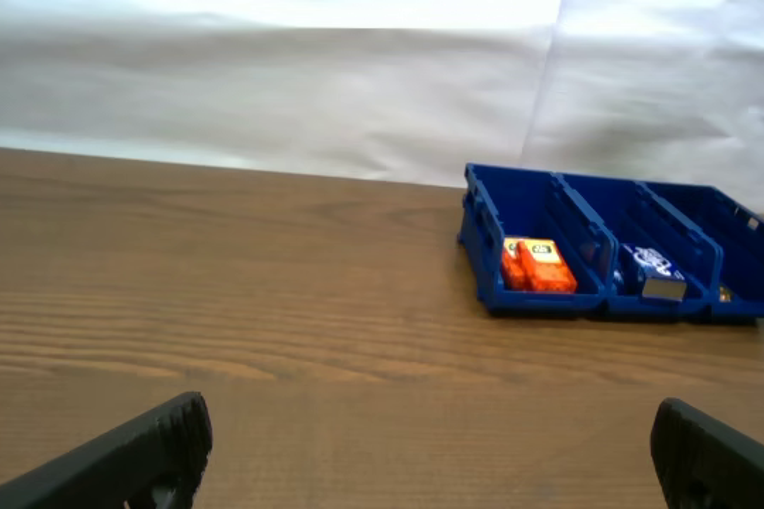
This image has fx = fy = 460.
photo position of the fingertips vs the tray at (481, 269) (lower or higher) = lower
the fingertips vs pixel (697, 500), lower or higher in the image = higher
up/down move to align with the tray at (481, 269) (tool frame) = 12cm down
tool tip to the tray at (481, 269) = 31cm
